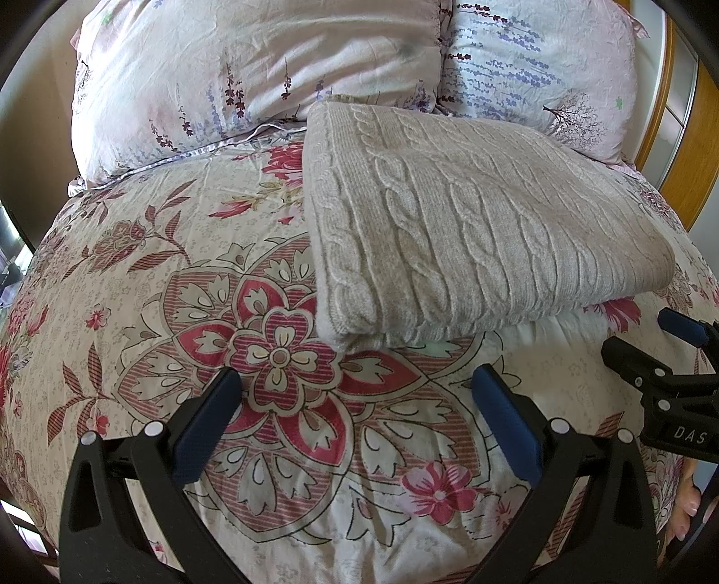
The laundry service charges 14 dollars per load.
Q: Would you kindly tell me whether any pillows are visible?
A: Yes, there are.
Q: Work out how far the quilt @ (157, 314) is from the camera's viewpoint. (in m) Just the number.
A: 0.123
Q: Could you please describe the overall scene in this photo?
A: A folded beige cable-knit item rests on a bed covered with a cream and red floral spread. Two pale pillows with flowery prints lie behind it. Black gripper jaws with blue pads reach in from the bottom, and part of another dark device and someone's fingers show at the right.
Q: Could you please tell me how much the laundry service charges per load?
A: The laundry service charges 14 dollars per load.
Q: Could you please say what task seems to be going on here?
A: It looks like grippers are being used to handle or fold a knitted item on a bed.
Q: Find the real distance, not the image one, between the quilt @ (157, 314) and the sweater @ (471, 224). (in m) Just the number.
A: 0.162
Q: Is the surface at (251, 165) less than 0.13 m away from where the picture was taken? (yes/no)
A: No
